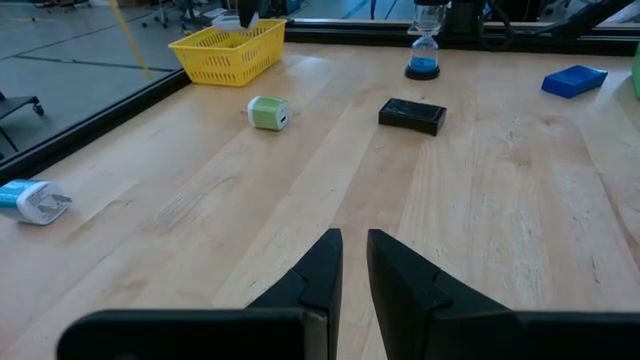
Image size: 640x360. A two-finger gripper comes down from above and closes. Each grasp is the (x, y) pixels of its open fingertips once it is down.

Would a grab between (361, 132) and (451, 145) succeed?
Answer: No

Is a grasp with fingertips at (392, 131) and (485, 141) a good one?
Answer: No

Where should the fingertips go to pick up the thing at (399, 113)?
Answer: [[371, 116], [454, 126]]

